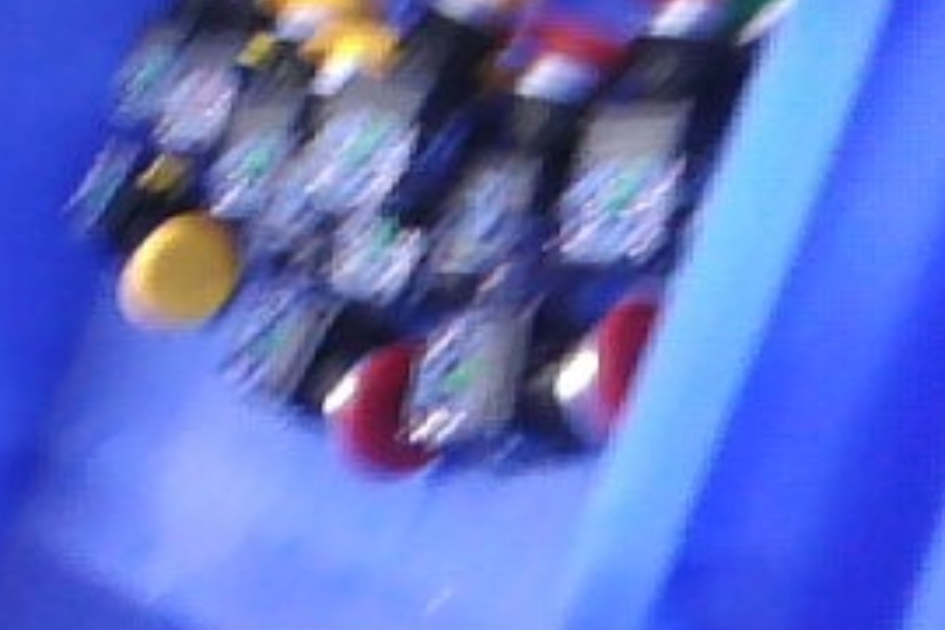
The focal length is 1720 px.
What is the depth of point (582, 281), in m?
0.45
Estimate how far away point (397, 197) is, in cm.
47.2
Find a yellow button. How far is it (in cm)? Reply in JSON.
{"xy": [176, 281], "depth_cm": 57.3}
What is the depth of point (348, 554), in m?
0.50
